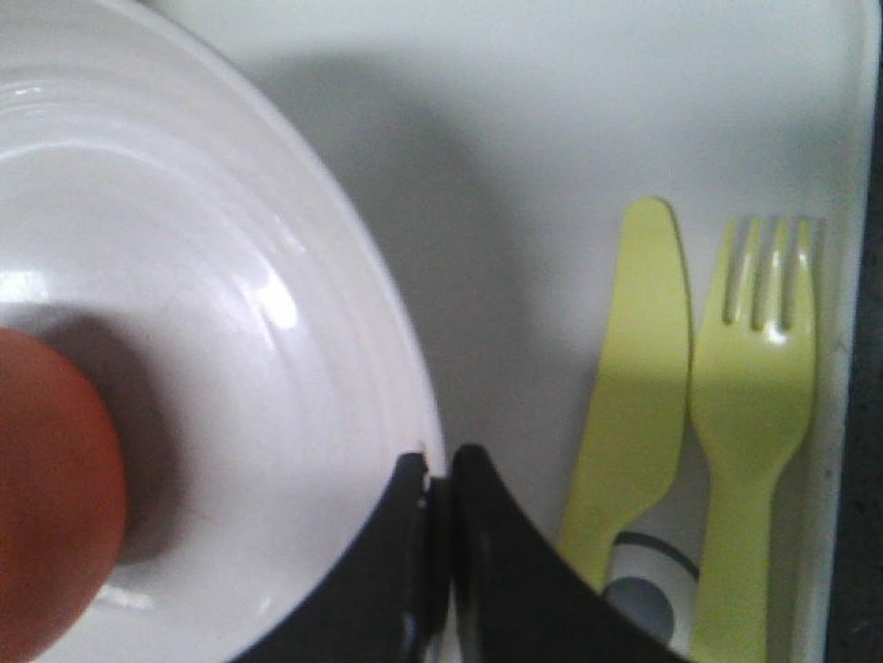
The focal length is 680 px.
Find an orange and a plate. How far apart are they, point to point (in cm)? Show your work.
Orange: at (62, 479), depth ≈ 13.3 cm
Plate: at (185, 249), depth ≈ 13.9 cm
Difference in the image plane ≈ 5.0 cm
Depth difference = 13.9 - 13.3 = 0.6 cm
Distance = √(difference in the image plane² + depth difference²) = √(5.0² + 0.6²) = 5.0 cm
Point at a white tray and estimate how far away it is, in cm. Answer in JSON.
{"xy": [491, 131], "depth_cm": 19.4}
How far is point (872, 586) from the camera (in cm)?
14.7
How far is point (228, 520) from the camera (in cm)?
14.5
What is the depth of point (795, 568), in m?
0.144
